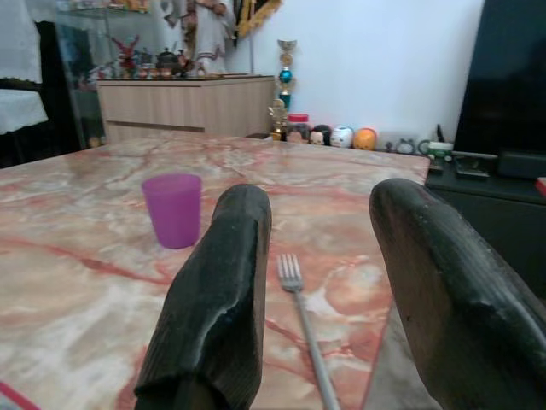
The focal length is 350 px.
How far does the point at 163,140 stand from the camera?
3.536ft

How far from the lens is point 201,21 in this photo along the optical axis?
59.62 inches

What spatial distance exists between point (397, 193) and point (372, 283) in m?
0.312

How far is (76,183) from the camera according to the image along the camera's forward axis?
695 mm

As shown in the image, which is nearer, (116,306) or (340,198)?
(116,306)

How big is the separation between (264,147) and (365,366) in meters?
0.775

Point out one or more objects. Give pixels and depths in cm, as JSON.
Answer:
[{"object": "fork", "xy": [308, 330], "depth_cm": 30.6}]

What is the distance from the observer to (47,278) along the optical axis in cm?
38.2

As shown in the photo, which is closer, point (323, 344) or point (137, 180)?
point (323, 344)

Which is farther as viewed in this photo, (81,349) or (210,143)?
(210,143)

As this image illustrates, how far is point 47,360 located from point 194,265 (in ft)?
0.971

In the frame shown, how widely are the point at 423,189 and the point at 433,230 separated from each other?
0.072ft

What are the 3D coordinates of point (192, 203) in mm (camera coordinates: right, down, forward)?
(-98, 5, 422)

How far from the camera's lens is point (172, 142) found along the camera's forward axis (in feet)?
3.448

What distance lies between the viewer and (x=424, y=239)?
0.069m

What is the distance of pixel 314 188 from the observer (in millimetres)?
664

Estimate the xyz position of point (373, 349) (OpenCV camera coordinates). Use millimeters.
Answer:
(87, 128, 290)

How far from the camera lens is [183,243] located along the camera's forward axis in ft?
1.443
